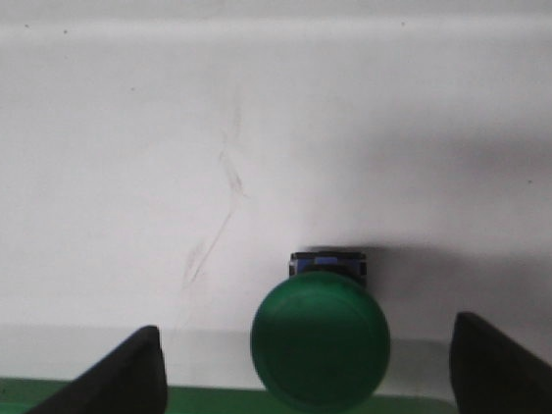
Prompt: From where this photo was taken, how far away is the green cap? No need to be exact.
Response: approx. 13 cm

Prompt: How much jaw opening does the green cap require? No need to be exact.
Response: approx. 4 cm

